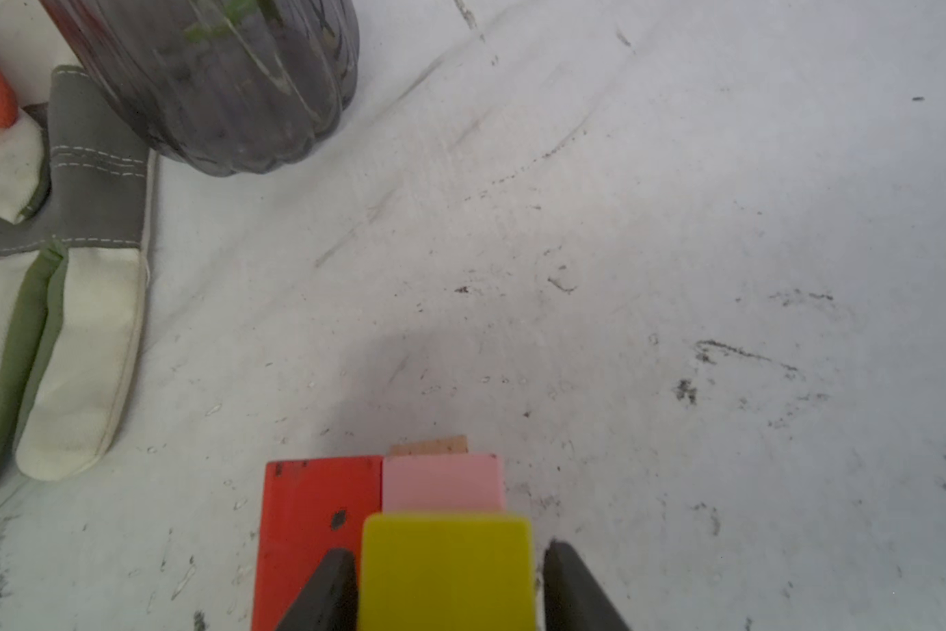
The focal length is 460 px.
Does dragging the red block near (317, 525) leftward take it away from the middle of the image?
yes

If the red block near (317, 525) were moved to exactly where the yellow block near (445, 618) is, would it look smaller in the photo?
no

